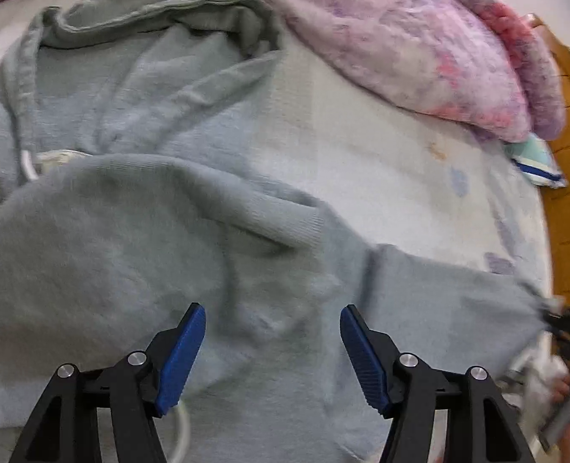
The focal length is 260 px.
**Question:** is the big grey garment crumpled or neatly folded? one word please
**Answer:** crumpled

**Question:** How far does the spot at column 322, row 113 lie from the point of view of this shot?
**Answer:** 9.2 in

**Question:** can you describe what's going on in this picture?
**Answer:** a large piece of grey clothing is spread loosely over a pale surface, with some soft patterned fabric behind it. the black fingers of a gripper reach in from the bottom edge, over the clothing.

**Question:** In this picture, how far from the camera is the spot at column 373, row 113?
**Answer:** 10.6 in

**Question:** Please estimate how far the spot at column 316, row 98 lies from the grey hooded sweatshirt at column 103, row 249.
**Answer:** 9.0 in

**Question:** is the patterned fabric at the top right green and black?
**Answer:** no, it's pink and white

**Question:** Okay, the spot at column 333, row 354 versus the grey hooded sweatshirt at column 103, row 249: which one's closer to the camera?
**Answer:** the grey hooded sweatshirt at column 103, row 249

